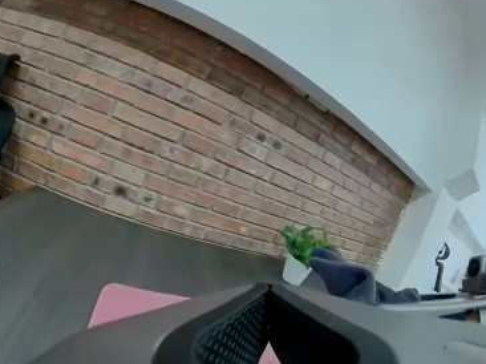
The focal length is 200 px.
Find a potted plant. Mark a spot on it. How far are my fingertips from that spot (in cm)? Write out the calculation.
Where the fingertips would meet: at (282, 281), depth: about 11.0 cm
Potted plant: at (300, 243), depth: about 69.8 cm
Forward = object depth - fingertip depth = 69.8 - 11.0 = 58.8 cm
Right of the fingertips: about 10.5 cm
Down from the fingertips: about 14.1 cm
Total distance = sqrt(forward^2 + right^2 + down^2) = sqrt(58.8^2 + 10.5^2 + 14.1^2) = 61.4 cm
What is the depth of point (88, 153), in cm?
50.3
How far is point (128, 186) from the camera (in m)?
0.578
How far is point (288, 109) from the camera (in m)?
0.742
